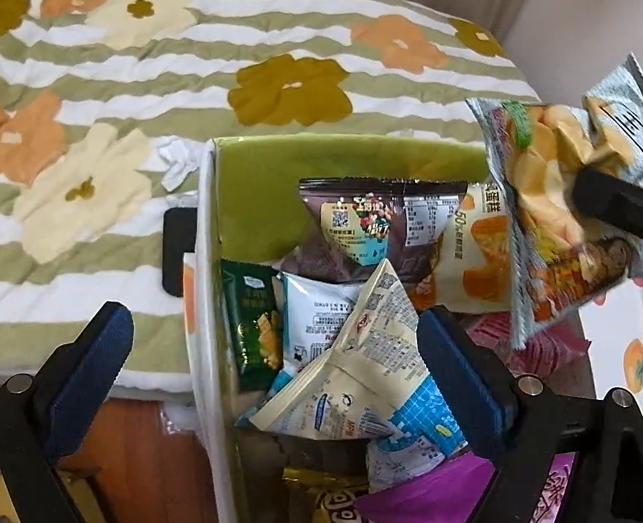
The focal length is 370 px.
Q1. Range to the snack box seen at (208, 307)? (Unit: cm) A rough figure will do.
A1. 16 cm.

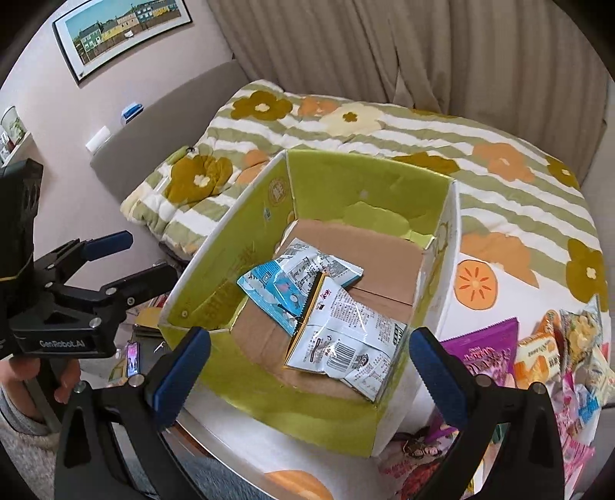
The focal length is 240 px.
Q2. Range to the blue snack bag seen at (277, 289)? (Unit: cm) A rough figure will do.
A2. 27 cm.

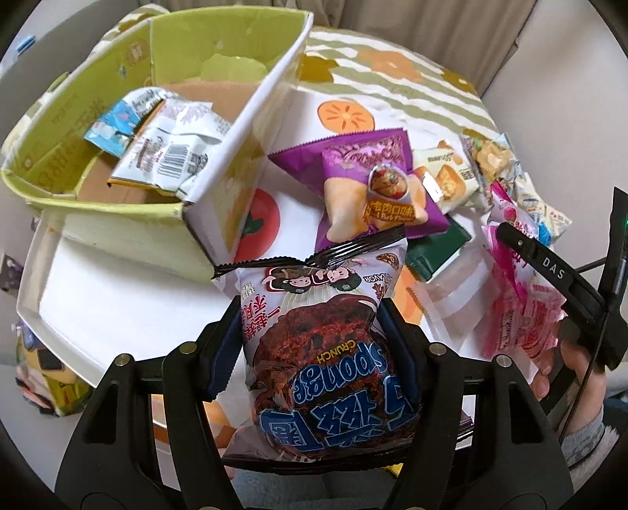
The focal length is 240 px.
Q3. Range to the dark green packet seen at (435, 247)? (Unit: cm) A rough figure will do.
A3. 22 cm.

